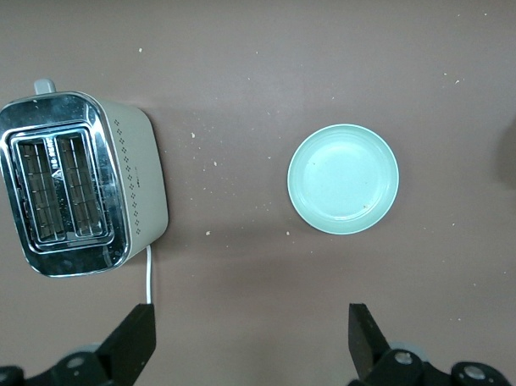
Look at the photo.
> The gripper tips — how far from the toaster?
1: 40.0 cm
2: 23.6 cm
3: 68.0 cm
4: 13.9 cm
1
